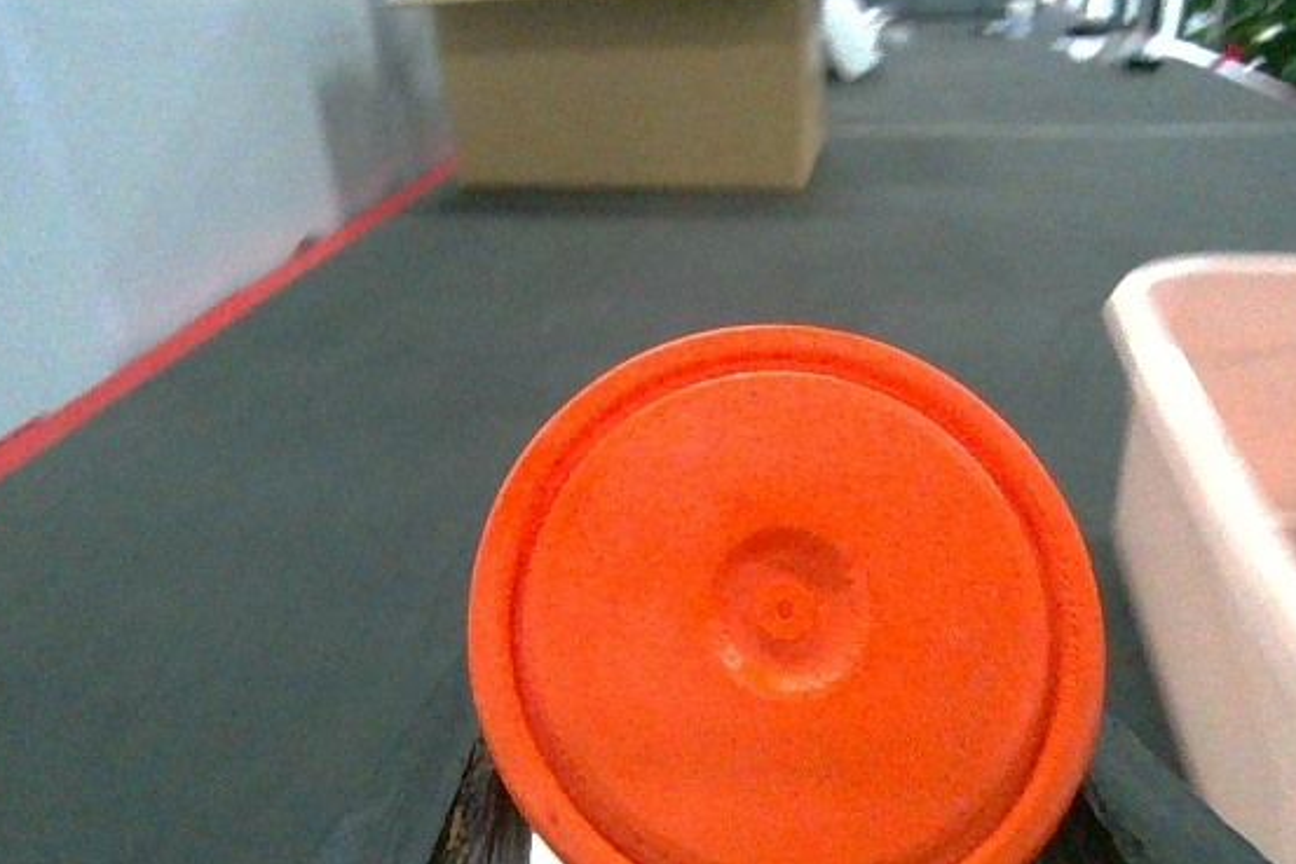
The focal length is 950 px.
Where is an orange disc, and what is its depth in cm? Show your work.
Pixel: (788, 624)
Edge pixels: (469, 645), (1102, 645)
Apparent size = 1102 - 469 = 633 px
Physical size ≈ 4.5 cm
Distance from the camera = focal length × physical size / apparent size = 950 × 4.5 / 633 = 6.8 cm
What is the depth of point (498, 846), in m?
0.073
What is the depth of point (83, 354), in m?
0.776
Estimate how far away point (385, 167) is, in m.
1.267
